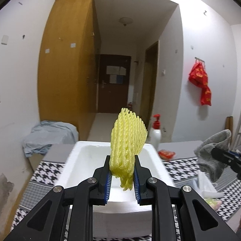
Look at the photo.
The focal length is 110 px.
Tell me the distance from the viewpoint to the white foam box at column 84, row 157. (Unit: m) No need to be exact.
Roughly 0.24 meters.
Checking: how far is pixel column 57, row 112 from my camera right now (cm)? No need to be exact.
Roughly 133 centimeters.
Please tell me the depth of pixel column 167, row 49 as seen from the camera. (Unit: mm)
Roughly 1521 millimeters.
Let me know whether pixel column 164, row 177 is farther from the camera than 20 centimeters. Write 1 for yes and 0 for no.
0
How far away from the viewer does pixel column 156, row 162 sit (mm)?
Roughly 201 millimeters.
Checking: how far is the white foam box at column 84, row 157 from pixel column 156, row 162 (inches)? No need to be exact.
Roughly 6 inches.
